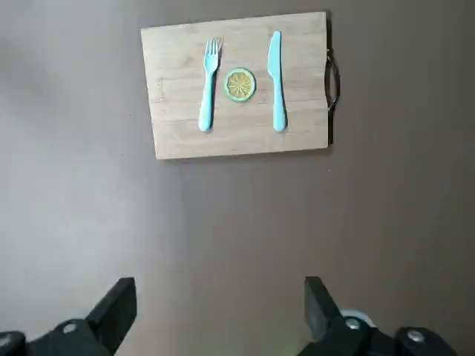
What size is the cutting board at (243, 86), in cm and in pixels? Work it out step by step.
True size ≈ 36.1 cm
Edges: (148, 95), (339, 78)
Apparent size = √((339 - 148)² + (95 - 78)²) = 192 px
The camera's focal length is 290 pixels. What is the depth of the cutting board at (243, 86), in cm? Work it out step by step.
Distance from the camera = focal length · true size / apparent size = 290 · 36.1 / 192 = 54.5 cm
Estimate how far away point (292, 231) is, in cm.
59.4
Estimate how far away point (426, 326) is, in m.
0.620
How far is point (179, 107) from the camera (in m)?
0.547
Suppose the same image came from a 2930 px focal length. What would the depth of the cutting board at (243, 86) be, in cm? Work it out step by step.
Distance from the camera = focal length · true size / apparent size = 2930 · 36.1 / 192 = 550.9 cm
